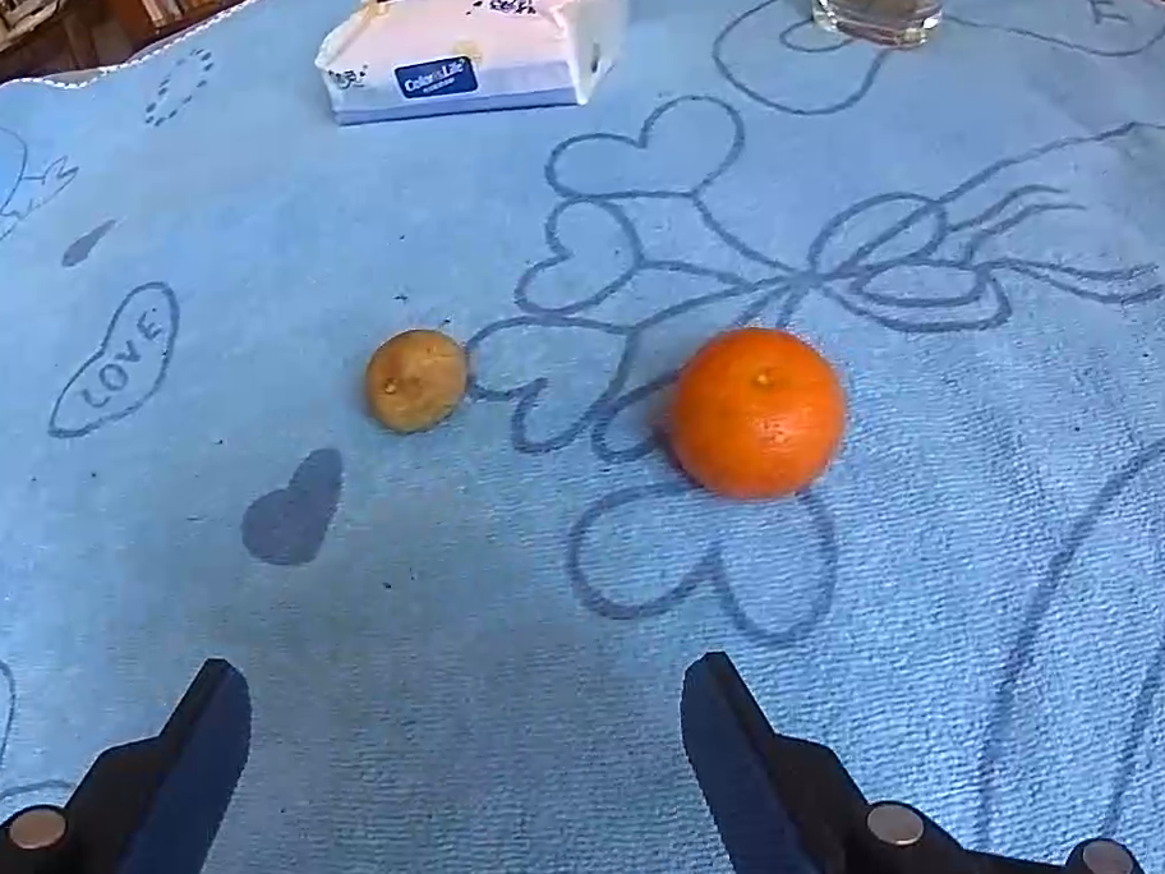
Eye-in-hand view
Question: Who is nearer to the camera, the small tan fruit or the tissue pack?
Answer: the small tan fruit

Question: Set the gripper width for the small tan fruit: how wide is it?
Answer: 3 centimeters

